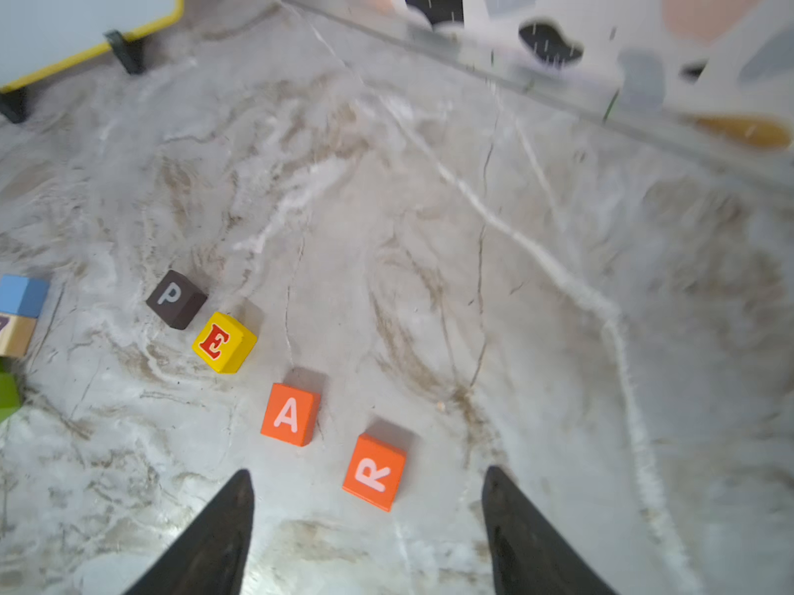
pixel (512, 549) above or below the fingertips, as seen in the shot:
below
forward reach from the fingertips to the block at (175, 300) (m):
0.15
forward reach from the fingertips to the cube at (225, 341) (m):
0.12
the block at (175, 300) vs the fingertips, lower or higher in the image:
higher
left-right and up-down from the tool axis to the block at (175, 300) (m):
0.14 left, 0.02 down
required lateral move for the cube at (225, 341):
left
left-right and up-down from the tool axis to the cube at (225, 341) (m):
0.10 left, 0.04 down
